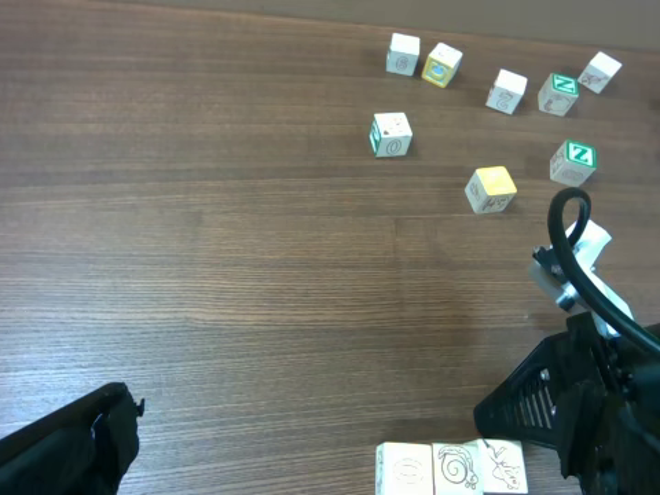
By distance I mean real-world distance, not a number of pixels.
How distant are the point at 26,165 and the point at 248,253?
202 millimetres

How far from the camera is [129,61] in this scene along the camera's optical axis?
459 millimetres

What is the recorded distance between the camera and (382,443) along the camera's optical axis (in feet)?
0.89

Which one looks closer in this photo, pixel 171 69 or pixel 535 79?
pixel 171 69

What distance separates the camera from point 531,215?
16.17 inches

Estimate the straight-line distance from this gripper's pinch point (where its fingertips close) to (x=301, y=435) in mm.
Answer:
223

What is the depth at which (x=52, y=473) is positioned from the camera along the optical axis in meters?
0.07

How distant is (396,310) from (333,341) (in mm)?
56

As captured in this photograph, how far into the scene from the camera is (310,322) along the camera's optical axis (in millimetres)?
338

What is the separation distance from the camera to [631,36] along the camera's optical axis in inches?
21.86

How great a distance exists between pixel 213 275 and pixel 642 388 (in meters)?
0.28

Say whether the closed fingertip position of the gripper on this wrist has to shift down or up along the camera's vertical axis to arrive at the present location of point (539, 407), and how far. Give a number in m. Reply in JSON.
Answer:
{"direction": "down", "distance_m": 0.061}

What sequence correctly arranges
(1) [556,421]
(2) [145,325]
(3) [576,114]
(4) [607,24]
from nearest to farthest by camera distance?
(1) [556,421]
(2) [145,325]
(3) [576,114]
(4) [607,24]

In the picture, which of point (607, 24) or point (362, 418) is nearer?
point (362, 418)

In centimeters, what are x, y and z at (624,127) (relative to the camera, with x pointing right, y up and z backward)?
(33.8, 13.8, -49.0)

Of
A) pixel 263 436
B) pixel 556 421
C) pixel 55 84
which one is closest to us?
pixel 556 421

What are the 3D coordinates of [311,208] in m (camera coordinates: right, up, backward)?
(-0.016, 0.034, -0.390)

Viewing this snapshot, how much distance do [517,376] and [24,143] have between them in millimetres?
433

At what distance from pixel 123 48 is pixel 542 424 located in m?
0.50

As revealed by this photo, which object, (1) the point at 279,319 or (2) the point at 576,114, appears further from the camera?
(2) the point at 576,114

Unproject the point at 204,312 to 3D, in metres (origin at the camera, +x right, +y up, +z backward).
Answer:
(-0.092, -0.048, -0.333)

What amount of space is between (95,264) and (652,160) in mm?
554

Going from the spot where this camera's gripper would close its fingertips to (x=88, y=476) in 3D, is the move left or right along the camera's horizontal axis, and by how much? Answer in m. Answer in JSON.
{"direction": "left", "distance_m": 0.048}

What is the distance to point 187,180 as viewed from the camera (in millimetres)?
391

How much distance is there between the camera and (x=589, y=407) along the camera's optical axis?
0.282 ft

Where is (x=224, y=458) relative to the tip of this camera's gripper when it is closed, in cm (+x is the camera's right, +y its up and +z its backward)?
(-7.1, -10.0, -19.1)

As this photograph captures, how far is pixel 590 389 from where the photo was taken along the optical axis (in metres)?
0.09
